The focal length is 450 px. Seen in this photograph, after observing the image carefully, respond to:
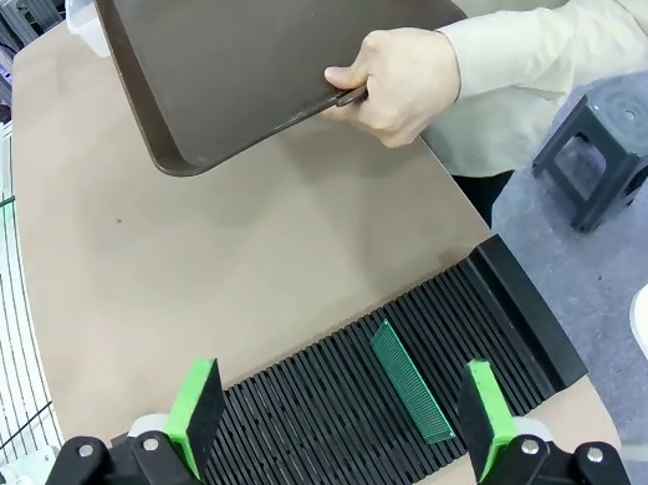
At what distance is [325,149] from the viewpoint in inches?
22.75

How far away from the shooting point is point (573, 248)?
1331 mm

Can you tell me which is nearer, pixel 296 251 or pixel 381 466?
pixel 381 466

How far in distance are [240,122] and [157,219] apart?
240 mm

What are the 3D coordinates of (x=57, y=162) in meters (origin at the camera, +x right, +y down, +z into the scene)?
(-0.442, -0.133, 0.642)

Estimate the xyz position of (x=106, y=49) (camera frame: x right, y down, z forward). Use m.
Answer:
(-0.401, -0.355, 0.700)

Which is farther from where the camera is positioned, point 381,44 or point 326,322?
point 326,322

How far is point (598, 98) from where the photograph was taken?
112.8 centimetres

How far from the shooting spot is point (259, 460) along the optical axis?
42.3 centimetres

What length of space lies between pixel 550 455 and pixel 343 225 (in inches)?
17.68

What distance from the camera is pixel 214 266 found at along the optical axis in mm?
534

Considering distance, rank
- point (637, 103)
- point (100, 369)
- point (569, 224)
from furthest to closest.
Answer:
point (569, 224), point (637, 103), point (100, 369)

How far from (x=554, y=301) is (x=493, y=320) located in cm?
99.5

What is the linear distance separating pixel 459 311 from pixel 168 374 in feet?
1.114

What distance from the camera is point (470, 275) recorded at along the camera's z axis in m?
0.470

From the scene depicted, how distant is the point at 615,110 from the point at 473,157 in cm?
87.8

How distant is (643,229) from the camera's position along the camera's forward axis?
131.8 centimetres

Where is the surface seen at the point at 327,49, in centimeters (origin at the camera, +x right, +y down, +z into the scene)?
(0.3, -19.1, 41.3)

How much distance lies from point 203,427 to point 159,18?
1.645ft

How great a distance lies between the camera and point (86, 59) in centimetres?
73.5

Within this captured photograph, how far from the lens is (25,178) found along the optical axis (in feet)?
2.110

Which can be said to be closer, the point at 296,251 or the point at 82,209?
the point at 296,251

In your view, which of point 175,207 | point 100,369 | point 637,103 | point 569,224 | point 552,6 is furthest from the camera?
point 569,224
